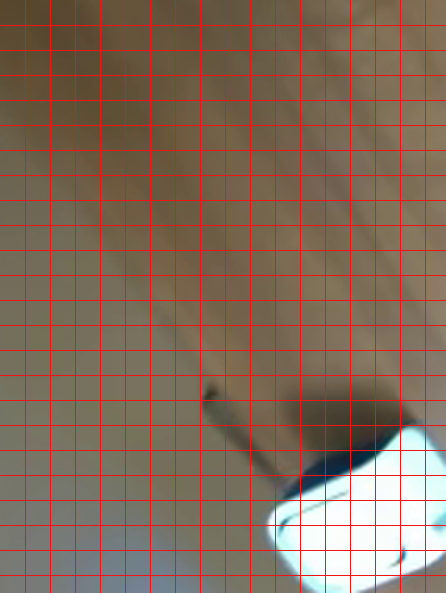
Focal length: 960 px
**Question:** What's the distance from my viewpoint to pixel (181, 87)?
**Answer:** 66.7 centimeters

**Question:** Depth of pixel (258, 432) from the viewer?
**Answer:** 81.8 centimeters

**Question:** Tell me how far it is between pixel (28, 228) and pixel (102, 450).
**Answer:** 18.2 centimeters

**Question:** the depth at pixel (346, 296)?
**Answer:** 68.5 centimeters

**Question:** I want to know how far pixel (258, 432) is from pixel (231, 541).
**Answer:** 9.4 centimeters

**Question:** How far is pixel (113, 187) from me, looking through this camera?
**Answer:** 75.8 centimeters

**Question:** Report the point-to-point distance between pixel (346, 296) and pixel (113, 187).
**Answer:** 20.8 centimeters

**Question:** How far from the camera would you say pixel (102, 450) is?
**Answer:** 73.2 centimeters

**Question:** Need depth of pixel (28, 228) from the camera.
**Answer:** 75.1 centimeters

